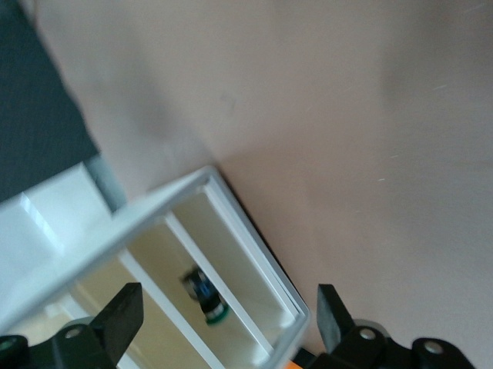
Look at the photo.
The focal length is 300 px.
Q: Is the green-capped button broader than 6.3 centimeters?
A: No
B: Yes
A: A: No
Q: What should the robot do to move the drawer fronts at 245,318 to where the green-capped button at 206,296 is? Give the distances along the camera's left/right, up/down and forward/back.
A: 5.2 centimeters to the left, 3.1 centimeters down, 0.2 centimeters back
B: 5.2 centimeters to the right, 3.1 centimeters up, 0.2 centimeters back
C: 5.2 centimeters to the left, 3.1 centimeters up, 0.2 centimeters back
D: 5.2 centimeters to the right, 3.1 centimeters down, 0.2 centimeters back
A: C: 5.2 centimeters to the left, 3.1 centimeters up, 0.2 centimeters back
